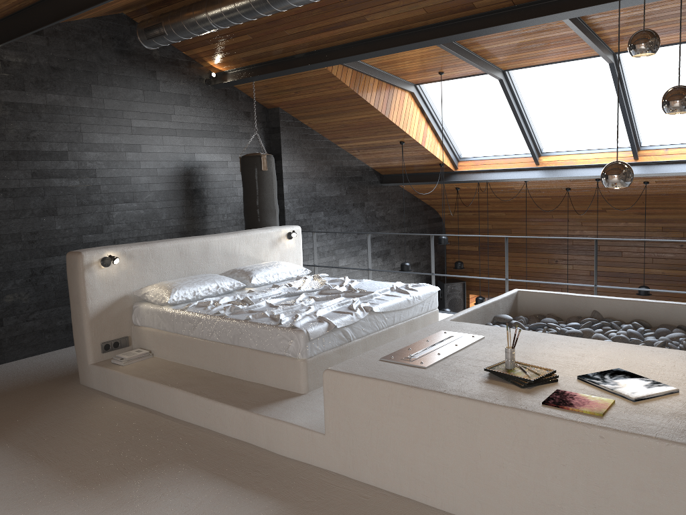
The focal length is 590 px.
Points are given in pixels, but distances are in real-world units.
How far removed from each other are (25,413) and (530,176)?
276 inches

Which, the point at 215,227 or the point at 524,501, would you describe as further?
the point at 215,227

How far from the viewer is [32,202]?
578 centimetres

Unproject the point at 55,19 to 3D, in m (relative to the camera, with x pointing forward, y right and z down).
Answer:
(4.37, -2.11, -1.74)

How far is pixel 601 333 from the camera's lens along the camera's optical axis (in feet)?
14.1

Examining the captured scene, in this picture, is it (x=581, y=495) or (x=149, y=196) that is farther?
(x=149, y=196)

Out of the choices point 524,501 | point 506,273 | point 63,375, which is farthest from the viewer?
point 506,273

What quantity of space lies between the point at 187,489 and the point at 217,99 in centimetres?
555

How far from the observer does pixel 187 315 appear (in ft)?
15.0

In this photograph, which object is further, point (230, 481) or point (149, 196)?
point (149, 196)

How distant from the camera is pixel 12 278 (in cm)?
566

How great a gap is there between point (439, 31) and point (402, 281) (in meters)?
5.89

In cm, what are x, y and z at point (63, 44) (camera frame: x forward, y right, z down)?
(597, -280, -212)

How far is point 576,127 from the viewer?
7.96 metres

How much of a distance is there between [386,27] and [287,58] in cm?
144

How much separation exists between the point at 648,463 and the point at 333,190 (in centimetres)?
733

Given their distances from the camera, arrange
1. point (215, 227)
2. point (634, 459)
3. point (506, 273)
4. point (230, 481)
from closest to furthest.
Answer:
point (634, 459)
point (230, 481)
point (506, 273)
point (215, 227)

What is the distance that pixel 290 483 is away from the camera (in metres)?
3.15

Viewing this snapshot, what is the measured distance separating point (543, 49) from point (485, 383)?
5.01 metres

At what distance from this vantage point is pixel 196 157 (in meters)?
7.36

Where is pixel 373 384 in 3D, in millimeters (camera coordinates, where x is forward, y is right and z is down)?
(3005, 154, 648)

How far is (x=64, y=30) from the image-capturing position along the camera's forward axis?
5.97 metres

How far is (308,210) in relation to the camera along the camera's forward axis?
28.8ft
